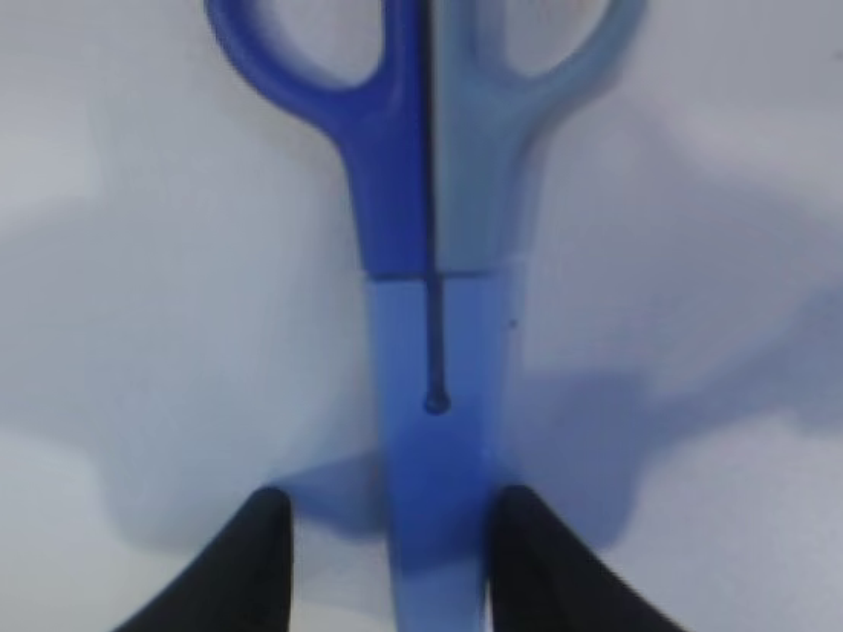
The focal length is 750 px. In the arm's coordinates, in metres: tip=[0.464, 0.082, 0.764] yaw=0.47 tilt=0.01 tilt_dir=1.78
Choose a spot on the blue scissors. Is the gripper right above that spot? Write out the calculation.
Blue scissors: pixel (430, 133)
Going straight down, the gripper lands at: (393, 541)
Offset right in the picture ≈ 0.003 m
Offset up in the picture ≈ 0.063 m
Picture right, in the arm's axes = (cos(yaw), sin(yaw)) = (cos(0.47), sin(0.47)) = (0.892, 0.453)
Picture up, in the arm's axes = (-sin(yaw), cos(yaw)) = (-0.453, 0.892)
Move = offset right × picture right + offset up × picture up = 0.003 × (0.892, 0.453) + 0.063 × (-0.453, 0.892) = (-0.026, 0.058) m
Target = tip + move = (0.464, 0.082) + (-0.026, 0.058) = (0.438, 0.140) m
Distance to move = √((-0.026)² + 0.058²) = 0.064 m
Lined up (within 0.02 m)? 0.064 ≥ 0.02, so no
